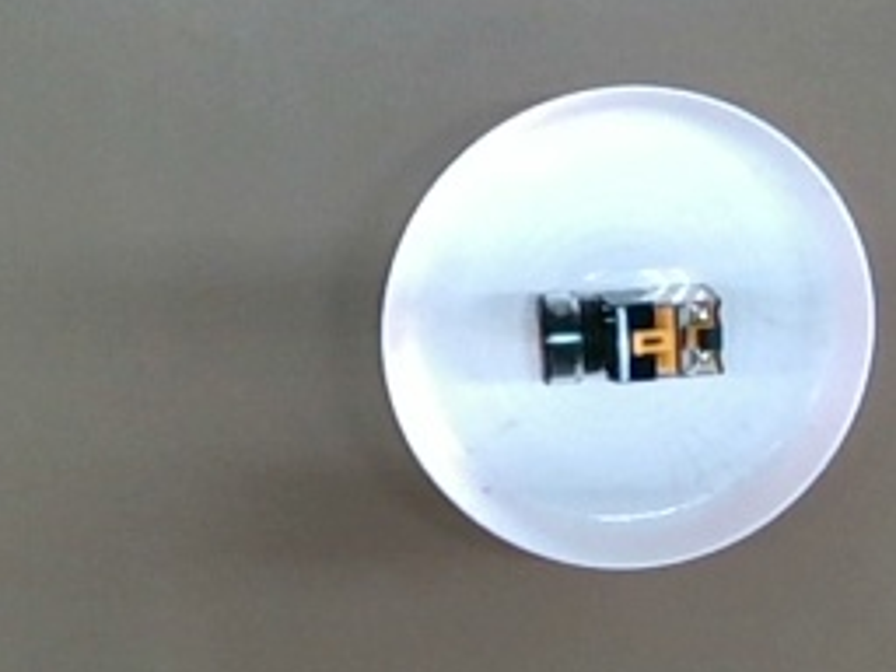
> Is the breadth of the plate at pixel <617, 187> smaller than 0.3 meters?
Yep.
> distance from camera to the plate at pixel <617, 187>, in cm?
51.4
